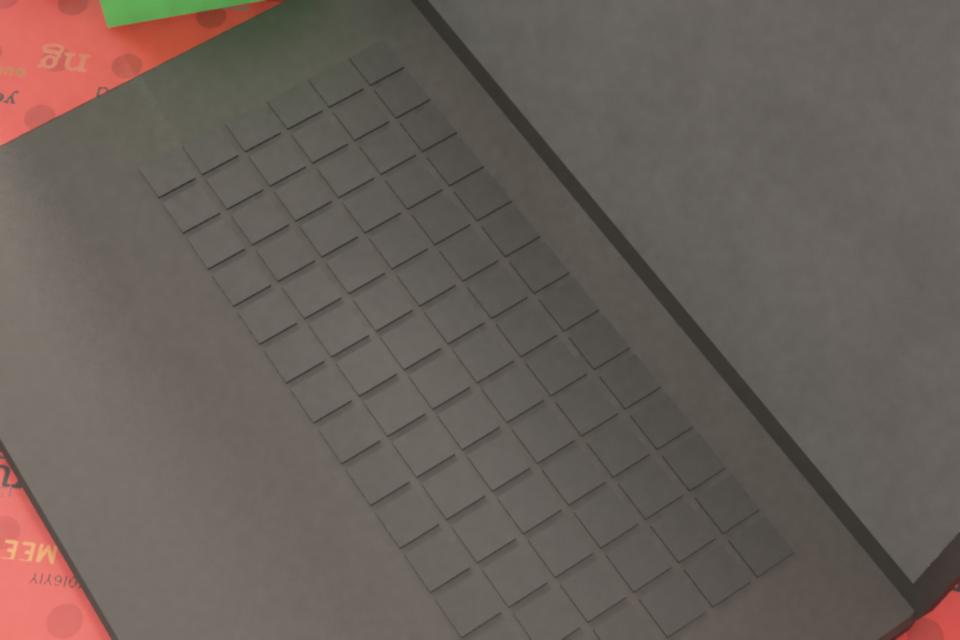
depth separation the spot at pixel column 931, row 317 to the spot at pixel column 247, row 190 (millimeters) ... 131
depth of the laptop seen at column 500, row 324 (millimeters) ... 633
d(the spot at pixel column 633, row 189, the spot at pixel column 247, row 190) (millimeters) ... 148
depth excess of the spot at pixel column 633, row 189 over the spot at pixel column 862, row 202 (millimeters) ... 90
